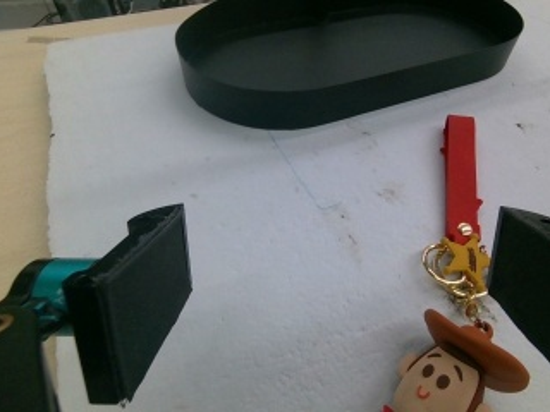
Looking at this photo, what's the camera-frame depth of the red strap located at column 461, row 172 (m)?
The red strap located at column 461, row 172 sits about 0.21 metres away.
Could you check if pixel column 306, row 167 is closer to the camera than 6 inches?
no
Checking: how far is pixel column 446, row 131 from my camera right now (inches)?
Around 10 inches.
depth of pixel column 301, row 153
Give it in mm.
About 241 millimetres.
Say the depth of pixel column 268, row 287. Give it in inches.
Close to 7 inches.
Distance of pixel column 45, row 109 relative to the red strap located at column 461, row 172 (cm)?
Best guess: 31 centimetres.
